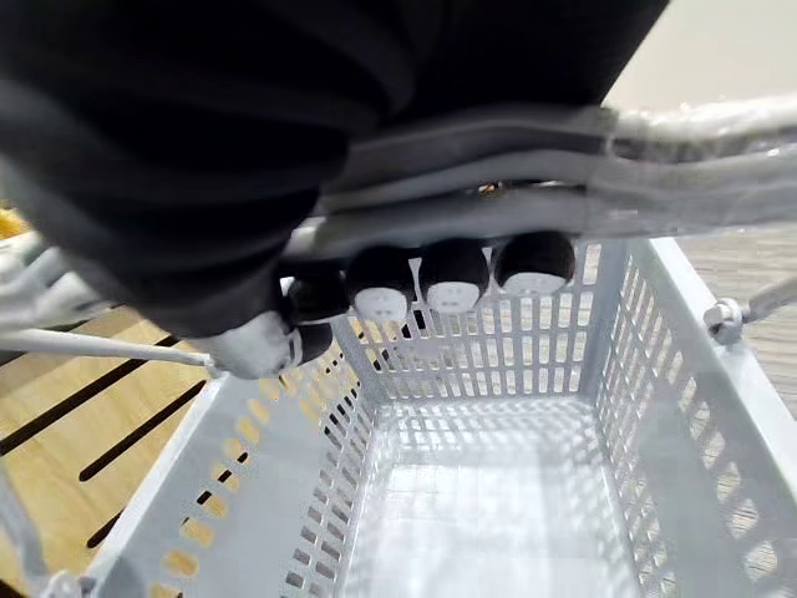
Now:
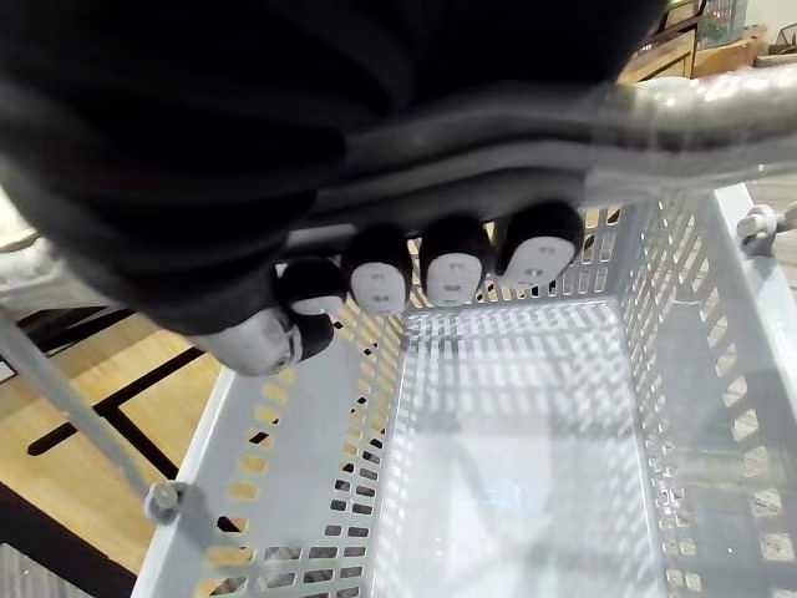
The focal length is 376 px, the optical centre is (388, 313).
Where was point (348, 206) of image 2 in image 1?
on the gripper
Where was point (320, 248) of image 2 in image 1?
on the gripper
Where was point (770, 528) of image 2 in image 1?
out of view
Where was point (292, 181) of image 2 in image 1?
on the gripper
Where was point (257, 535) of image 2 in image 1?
out of view
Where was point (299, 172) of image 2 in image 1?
on the gripper
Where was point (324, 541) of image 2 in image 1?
out of view
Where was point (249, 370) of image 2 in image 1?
on the gripper
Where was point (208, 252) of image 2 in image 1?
on the gripper
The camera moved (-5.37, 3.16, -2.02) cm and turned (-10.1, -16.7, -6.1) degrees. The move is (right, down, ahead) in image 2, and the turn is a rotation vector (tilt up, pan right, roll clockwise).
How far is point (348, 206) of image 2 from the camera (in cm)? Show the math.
Same point in image 1: it moves with the camera, so can't triangulate
Estimated depth ~ 8.1 cm
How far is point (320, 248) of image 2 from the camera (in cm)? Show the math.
Same point in image 1: it moves with the camera, so can't triangulate
Estimated depth ~ 9.3 cm
